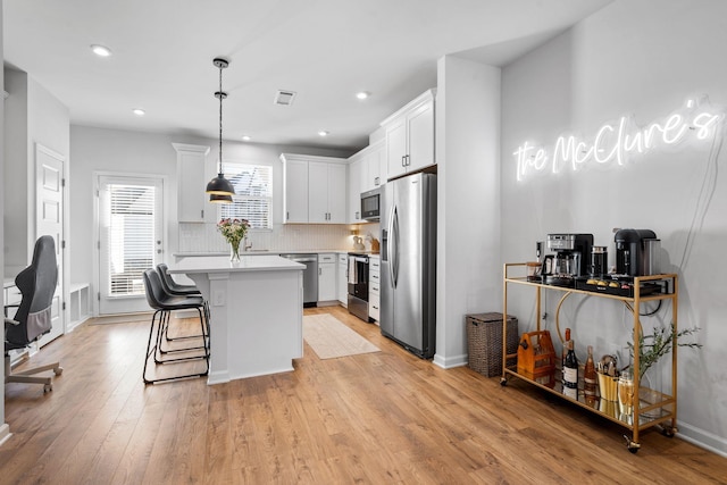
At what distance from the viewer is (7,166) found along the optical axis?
12.0 ft

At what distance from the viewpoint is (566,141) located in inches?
114

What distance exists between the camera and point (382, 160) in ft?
17.2

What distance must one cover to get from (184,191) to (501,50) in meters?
4.74

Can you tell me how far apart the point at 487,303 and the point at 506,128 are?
166cm

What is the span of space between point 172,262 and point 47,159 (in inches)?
86.7

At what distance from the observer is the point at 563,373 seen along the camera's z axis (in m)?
2.52

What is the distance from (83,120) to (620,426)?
6816mm

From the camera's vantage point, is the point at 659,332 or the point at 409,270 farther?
the point at 409,270

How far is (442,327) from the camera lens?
3.37 meters

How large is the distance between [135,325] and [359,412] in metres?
3.99

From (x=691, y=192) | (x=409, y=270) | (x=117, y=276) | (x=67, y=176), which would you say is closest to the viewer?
(x=691, y=192)

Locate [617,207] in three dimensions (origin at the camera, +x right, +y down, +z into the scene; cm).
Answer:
(174, -24, 254)

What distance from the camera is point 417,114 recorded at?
12.3 feet

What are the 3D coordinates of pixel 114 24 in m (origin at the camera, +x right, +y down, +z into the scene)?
(-1.91, -1.67, 2.83)

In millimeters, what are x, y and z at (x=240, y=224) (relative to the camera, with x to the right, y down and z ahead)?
(-1224, -181, 3674)

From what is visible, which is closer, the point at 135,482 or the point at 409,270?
the point at 135,482

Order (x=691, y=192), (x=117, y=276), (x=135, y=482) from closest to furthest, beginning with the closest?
1. (x=135, y=482)
2. (x=691, y=192)
3. (x=117, y=276)

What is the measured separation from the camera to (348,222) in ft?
21.8

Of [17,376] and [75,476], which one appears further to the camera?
[17,376]

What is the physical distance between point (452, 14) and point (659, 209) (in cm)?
191

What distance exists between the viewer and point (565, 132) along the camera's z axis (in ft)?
9.57

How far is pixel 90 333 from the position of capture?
458cm
